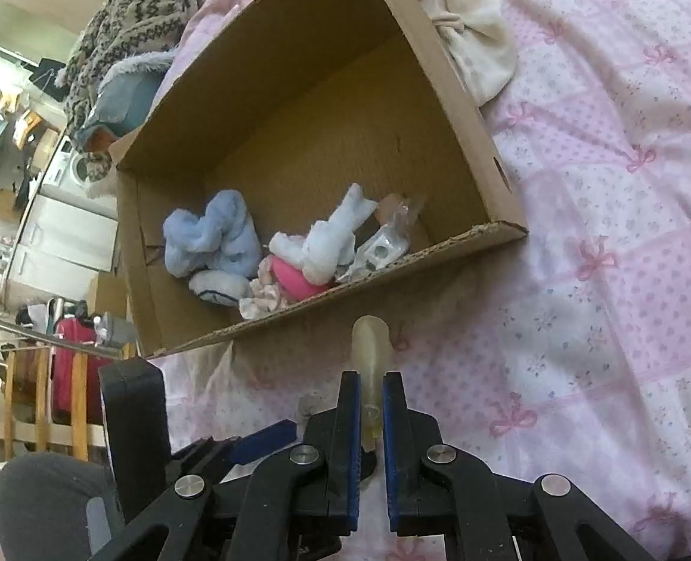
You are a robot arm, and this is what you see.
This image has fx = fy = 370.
Which one is closer to the lens, the surface at column 107, row 137 or the surface at column 408, row 372, in this image? Answer in a sentence. Of the surface at column 107, row 137 and the surface at column 408, row 372, the lower depth value goes to the surface at column 408, row 372.
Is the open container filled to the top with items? No, most of the space inside it is empty.
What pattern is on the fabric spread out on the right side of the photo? It has a patchwork-style print with pink bows, dots and small flowers.
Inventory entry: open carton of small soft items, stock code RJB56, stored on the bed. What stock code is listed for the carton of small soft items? Stock code RJB56
what depth is the surface at column 334, row 23 at
Answer in a sentence. From the lens, the surface at column 334, row 23 is about 0.207 m away.
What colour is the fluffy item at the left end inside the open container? Blue
The pink bedspread at column 672, row 176 — depth? Answer in a sentence. The scene depth at the pink bedspread at column 672, row 176 is 0.138 m.
